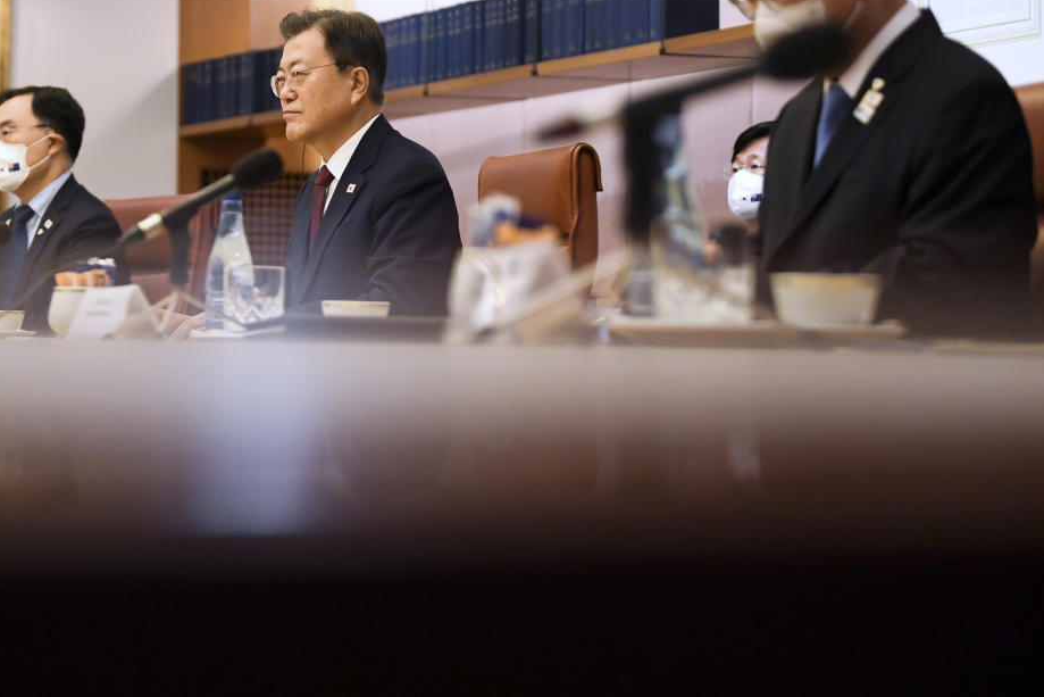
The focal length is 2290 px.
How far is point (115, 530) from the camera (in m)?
2.344
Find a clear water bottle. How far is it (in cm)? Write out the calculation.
Pixel: (225, 259)
Edges: (215, 329), (235, 193)
Apparent size = √((235 - 215)² + (329 - 193)²) = 137 px
True size ≈ 29.1 cm
Depth = focal length × true size / apparent size = 2290 × 29.1 / 137 = 486.4 cm
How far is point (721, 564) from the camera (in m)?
2.430
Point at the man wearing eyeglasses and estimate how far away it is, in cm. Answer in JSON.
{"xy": [880, 117], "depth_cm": 331.3}
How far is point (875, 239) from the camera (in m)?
3.191
